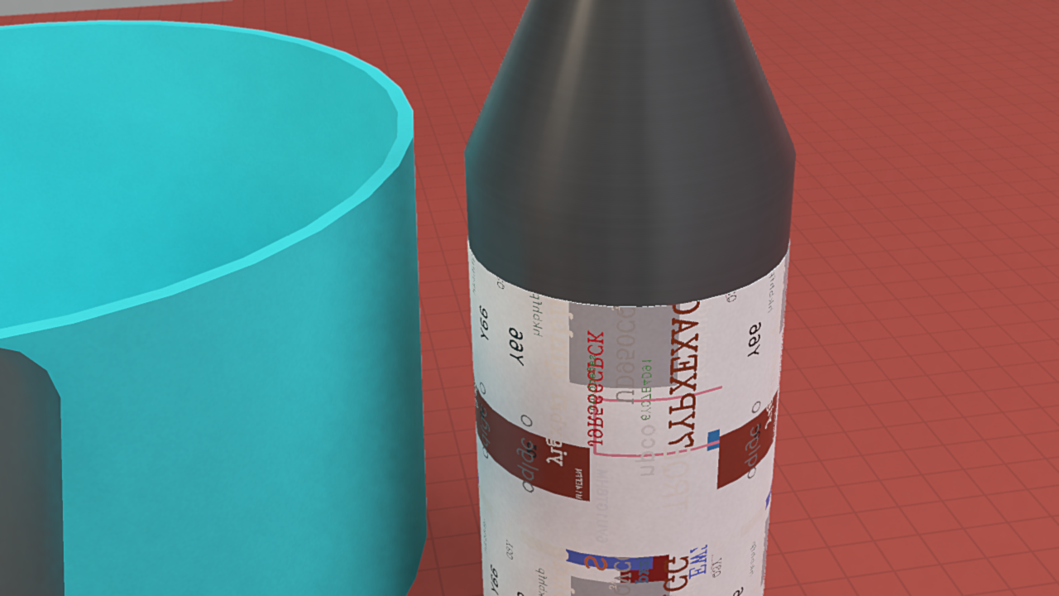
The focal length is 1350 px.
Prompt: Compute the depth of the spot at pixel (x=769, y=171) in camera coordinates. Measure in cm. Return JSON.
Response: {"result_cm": 20.4}

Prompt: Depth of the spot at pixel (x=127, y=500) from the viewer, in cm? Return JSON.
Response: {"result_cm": 21.1}

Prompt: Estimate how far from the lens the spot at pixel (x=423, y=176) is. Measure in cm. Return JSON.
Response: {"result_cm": 49.1}

